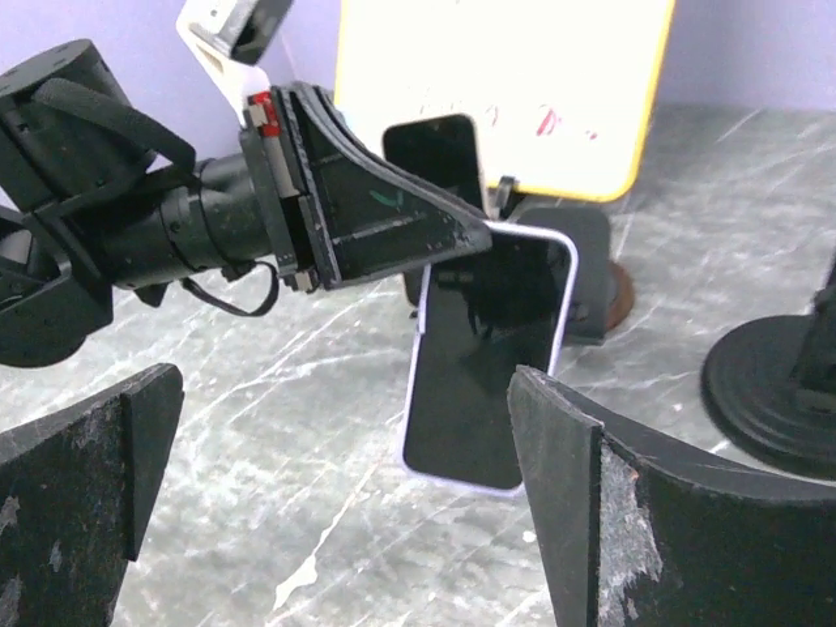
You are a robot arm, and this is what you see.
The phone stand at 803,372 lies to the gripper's right.
